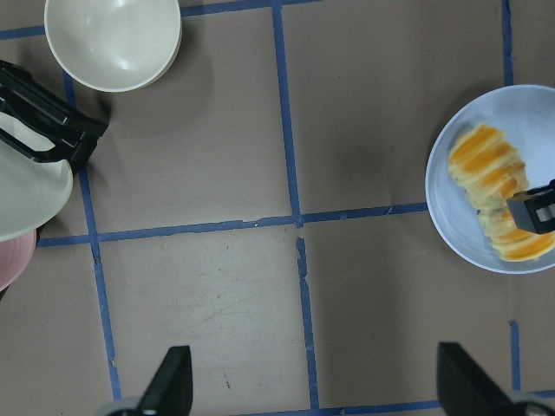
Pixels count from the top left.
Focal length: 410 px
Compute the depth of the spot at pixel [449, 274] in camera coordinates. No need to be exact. 47 centimetres
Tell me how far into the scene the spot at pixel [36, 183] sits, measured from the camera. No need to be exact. 43 centimetres
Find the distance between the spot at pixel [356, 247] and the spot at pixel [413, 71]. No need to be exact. 20 centimetres
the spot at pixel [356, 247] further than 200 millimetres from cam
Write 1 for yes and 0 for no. 1
